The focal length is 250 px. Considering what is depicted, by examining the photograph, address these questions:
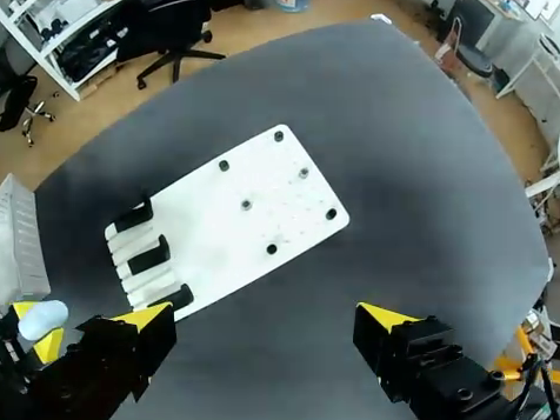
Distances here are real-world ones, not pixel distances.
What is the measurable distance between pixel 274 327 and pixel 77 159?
43.5cm

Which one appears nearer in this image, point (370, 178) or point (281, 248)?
point (281, 248)

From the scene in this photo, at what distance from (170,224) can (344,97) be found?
31.0cm

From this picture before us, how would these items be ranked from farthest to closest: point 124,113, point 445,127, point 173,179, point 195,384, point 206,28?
point 206,28 → point 124,113 → point 445,127 → point 173,179 → point 195,384

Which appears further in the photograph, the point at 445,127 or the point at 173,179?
the point at 445,127

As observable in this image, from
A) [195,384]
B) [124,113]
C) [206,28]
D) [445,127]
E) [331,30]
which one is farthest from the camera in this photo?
[206,28]

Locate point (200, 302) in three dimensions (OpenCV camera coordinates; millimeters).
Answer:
(-93, 109, 269)

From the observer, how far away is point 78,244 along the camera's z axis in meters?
0.293

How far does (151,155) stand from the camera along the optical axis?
1.072 feet

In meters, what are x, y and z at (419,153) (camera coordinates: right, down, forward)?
(0.207, -0.086, 0.323)

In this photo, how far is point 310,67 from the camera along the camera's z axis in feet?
1.199

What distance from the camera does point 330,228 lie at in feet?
0.953

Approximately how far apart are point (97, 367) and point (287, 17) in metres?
2.056

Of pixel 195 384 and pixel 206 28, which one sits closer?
pixel 195 384

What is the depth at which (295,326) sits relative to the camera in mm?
265

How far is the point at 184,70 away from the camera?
1296 mm

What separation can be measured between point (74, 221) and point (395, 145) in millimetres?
513

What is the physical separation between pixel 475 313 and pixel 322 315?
0.244 metres

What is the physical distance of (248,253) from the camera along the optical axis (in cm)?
28.4

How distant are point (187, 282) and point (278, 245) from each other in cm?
11.8

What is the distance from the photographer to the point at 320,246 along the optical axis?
0.289 metres

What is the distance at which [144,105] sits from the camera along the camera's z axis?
35.6 centimetres

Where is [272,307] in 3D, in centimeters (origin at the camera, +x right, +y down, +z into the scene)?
(-0.8, 11.2, 27.1)
